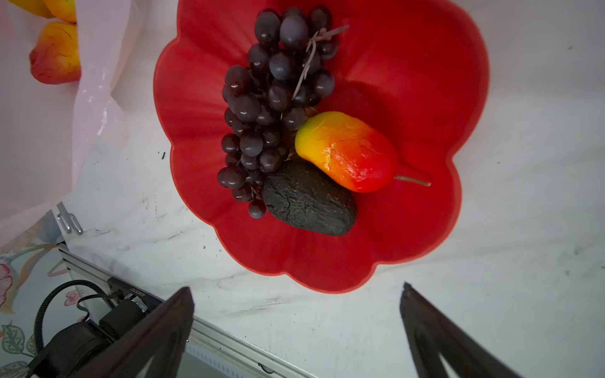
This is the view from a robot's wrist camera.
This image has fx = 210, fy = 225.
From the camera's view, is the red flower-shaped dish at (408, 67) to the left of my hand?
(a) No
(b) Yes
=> a
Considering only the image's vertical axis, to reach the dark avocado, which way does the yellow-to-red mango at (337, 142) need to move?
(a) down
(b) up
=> a
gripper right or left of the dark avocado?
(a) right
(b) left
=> b
